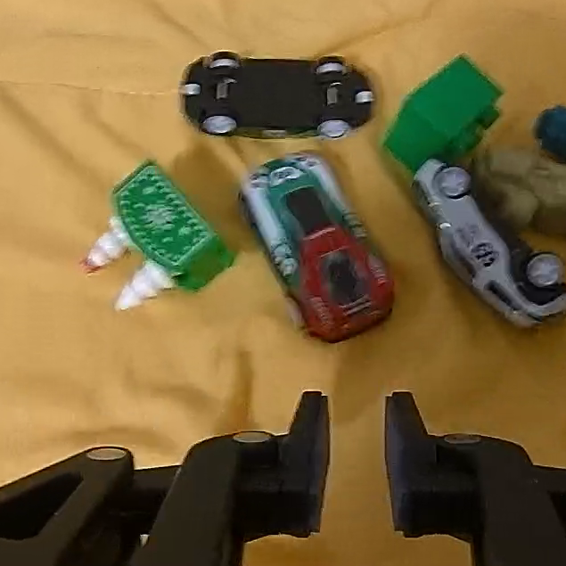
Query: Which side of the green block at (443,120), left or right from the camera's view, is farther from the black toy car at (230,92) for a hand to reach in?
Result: right
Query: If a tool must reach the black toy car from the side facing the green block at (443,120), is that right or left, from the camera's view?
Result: right
